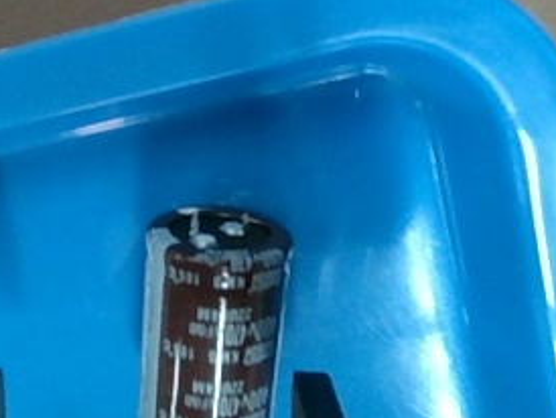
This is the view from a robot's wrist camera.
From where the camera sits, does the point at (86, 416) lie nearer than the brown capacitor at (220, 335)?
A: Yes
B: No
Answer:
B: No
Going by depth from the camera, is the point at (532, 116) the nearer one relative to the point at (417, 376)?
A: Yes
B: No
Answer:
A: Yes
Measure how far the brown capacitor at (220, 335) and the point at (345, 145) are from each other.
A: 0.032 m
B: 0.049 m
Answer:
B: 0.049 m
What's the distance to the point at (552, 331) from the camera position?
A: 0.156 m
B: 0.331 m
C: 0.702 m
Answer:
A: 0.156 m
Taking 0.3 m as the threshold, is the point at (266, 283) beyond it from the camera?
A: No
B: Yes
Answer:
A: No
